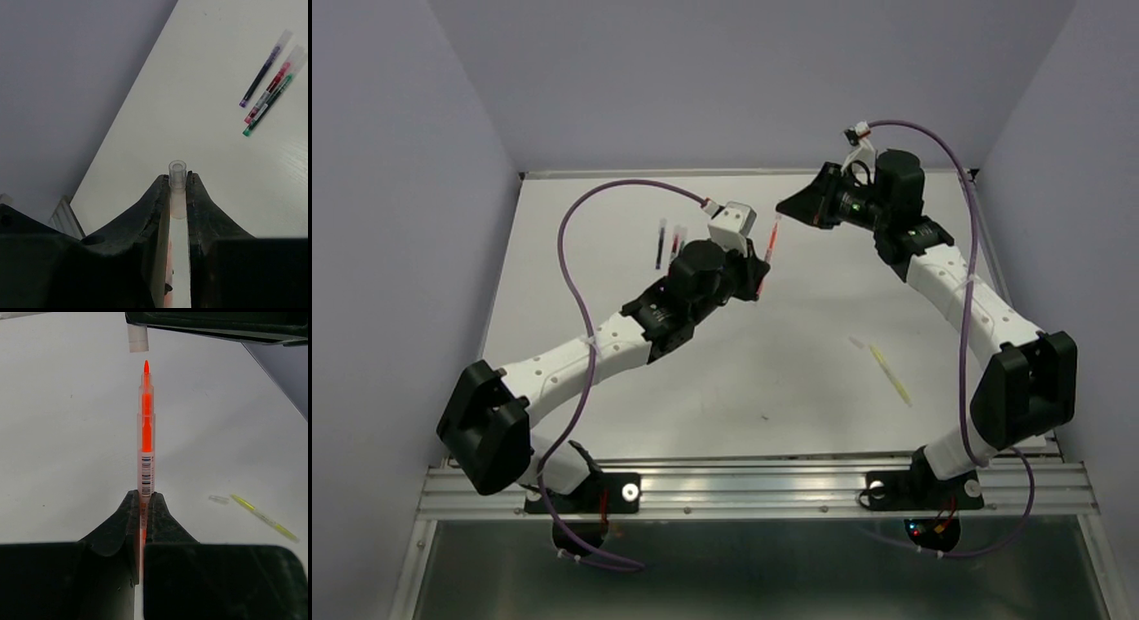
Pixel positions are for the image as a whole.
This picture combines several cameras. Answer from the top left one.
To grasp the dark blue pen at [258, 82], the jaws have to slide right.
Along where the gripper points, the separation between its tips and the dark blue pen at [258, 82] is 31.0 cm.
